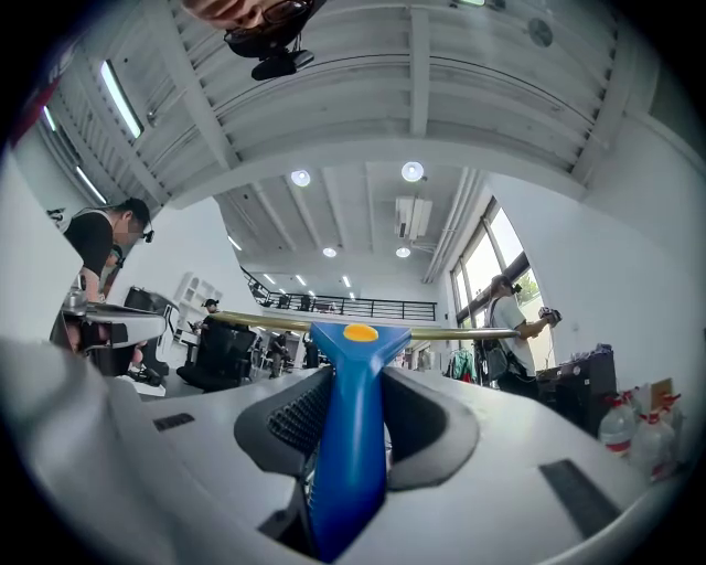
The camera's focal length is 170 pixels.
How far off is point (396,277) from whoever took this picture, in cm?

753.4 cm

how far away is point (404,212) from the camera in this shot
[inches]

200.9 in

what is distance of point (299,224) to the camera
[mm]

7336 mm

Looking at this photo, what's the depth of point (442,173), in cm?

410.9 cm

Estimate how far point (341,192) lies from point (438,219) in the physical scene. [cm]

371.9 cm

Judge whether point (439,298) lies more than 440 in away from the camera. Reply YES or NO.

NO

